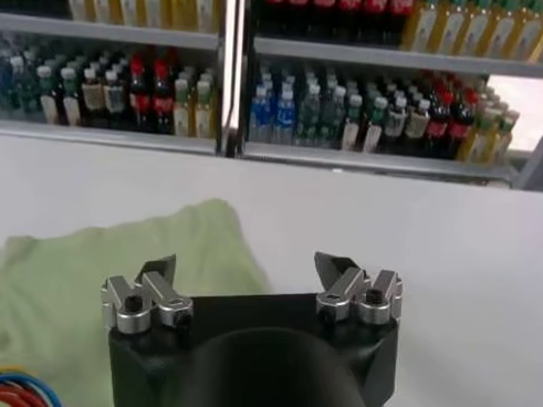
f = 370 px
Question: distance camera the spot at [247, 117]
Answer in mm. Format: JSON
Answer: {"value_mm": 1142}

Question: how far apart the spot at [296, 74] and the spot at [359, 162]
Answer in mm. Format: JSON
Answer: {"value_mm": 379}

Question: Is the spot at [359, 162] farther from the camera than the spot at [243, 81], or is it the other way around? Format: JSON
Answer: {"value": "spot at [359, 162]"}

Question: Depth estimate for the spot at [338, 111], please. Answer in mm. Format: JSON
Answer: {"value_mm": 1176}

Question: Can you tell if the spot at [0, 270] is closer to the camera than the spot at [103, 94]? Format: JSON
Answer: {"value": true}

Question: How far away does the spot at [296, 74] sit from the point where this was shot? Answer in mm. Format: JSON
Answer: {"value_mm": 1282}

